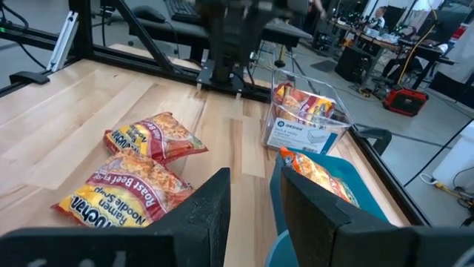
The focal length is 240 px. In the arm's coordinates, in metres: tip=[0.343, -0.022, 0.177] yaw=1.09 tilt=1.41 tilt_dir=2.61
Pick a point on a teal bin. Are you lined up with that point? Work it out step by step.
Teal bin: pixel (338, 166)
Where the gripper would land, going straight down: below the image
Error right in the image ≈ 0.190 m
Error up in the image ≈ 0.220 m
Image right, in the arm's axes = (cos(yaw), sin(yaw)) = (cos(1.09), sin(1.09)) = (0.462, 0.887)
Image up, in the arm's axes = (-sin(yaw), cos(yaw)) = (-0.887, 0.462)
Move = error right × image right + error up × image up = 0.190 × (0.462, 0.887) + 0.220 × (-0.887, 0.462) = (-0.107, 0.270) m
Goal = tip + move = (0.343, -0.022) + (-0.107, 0.270) = (0.236, 0.248) m
Distance to move = √((-0.107)² + 0.270²) = 0.290 m
Lined up (within 0.02 m)? 0.290 ≥ 0.02, so no
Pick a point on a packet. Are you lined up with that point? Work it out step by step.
Packet: pixel (157, 136)
Where the gripper would land, going straight down: below the image
Error right in the image ≈ -0.090 m
Error up in the image ≈ 0.198 m
Image right, in the arm's axes = (cos(yaw), sin(yaw)) = (cos(1.09), sin(1.09)) = (0.462, 0.887)
Image up, in the arm's axes = (-sin(yaw), cos(yaw)) = (-0.887, 0.462)
Move = error right × image right + error up × image up = -0.090 × (0.462, 0.887) + 0.198 × (-0.887, 0.462) = (-0.217, 0.012) m
Goal = tip + move = (0.343, -0.022) + (-0.217, 0.012) = (0.126, -0.010) m
Distance to move = √((-0.217)² + 0.012²) = 0.217 m
Lined up (within 0.02 m)? 0.217 ≥ 0.02, so no
